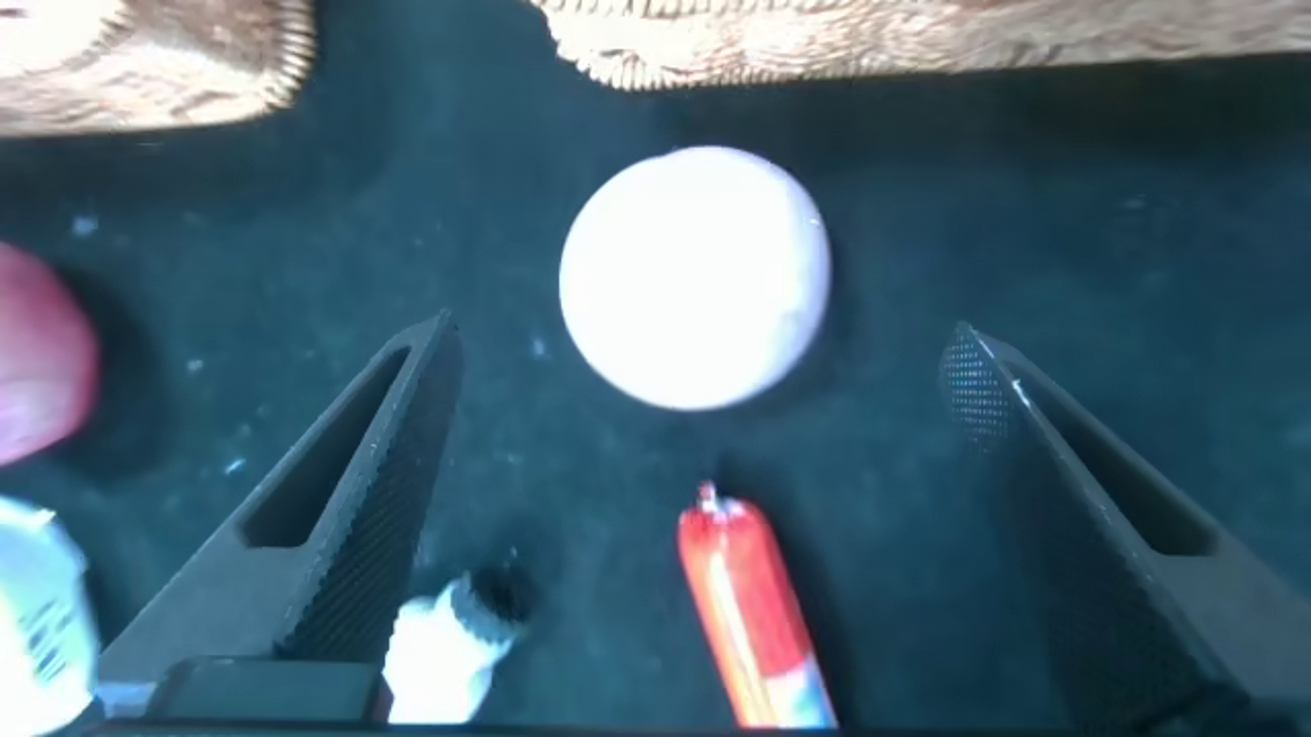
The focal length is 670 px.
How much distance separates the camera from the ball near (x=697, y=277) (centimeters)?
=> 14.7
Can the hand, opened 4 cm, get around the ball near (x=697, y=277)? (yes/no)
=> no
